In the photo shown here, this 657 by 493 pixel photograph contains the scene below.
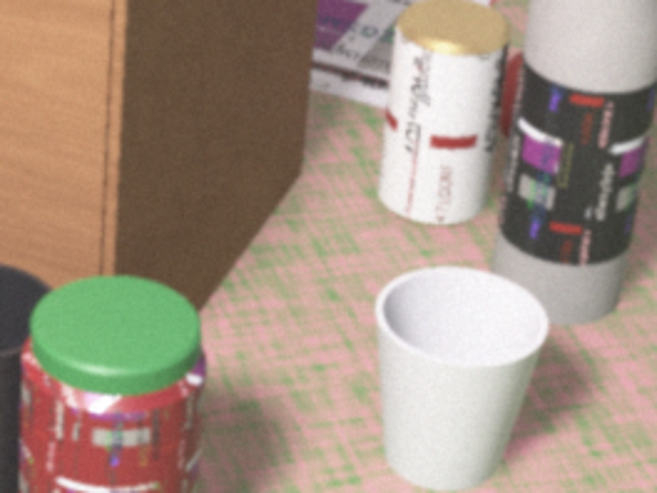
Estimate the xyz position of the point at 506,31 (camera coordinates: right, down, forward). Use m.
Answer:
(0.102, -0.123, 1.442)

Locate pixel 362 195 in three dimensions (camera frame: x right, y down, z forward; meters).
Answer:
(0.020, -0.031, 1.510)

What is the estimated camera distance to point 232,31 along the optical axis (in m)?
1.317

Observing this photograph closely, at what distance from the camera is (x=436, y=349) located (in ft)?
4.290

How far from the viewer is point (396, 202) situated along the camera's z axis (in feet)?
4.869

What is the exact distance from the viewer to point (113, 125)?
1.187 m

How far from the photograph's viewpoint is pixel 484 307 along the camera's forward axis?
129.5 centimetres

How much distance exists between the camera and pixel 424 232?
1481 mm

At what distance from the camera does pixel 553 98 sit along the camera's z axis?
1.342 metres

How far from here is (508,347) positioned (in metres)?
1.291
